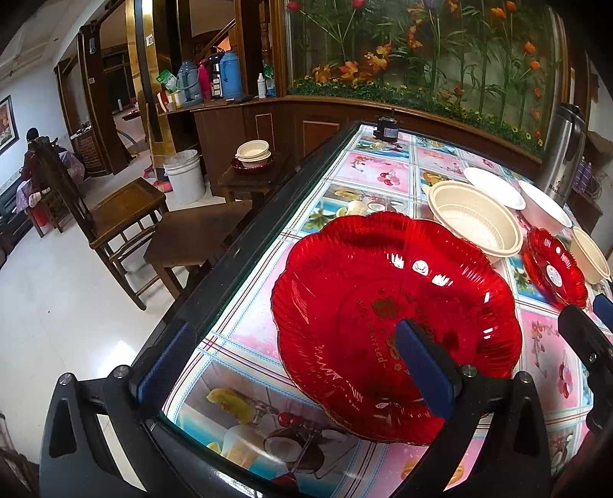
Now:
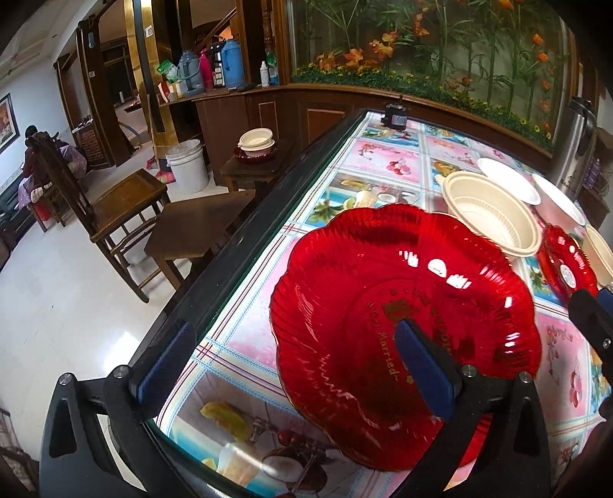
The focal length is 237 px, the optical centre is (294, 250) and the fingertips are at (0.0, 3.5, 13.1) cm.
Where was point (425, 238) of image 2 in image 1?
[411, 242]
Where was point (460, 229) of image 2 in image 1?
[443, 233]
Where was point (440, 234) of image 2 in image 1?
[424, 238]
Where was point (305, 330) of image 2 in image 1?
[303, 323]
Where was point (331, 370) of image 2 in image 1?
[327, 358]
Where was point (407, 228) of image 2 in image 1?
[394, 234]
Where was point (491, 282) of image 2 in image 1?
[472, 281]
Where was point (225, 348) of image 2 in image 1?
[229, 340]
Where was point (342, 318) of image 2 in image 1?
[335, 313]
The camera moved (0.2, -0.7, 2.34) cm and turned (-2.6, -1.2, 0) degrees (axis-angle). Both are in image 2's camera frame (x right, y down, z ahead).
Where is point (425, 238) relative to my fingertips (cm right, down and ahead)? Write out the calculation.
Same point in image 1: (411, 242)
Lens distortion: too large to triangulate
Depth ≈ 20.8 cm
Right of the camera ≈ 13.0 cm
Down from the camera ≈ -1.2 cm
Offset = (right, down, depth) - fingertips = (13.0, -1.2, 20.8) - (0.0, 3.5, 13.1) = (13.0, -4.7, 7.7) cm
Is that point where the fingertips would close? no
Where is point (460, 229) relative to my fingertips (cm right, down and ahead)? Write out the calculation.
Same point in image 1: (443, 233)
Lens distortion: too large to triangulate
Depth ≈ 18.0 cm
Right of the camera ≈ 15.4 cm
Down from the camera ≈ -2.0 cm
Offset = (right, down, depth) - fingertips = (15.4, -2.0, 18.0) - (0.0, 3.5, 13.1) = (15.4, -5.5, 4.9) cm
Is that point where the fingertips would close? no
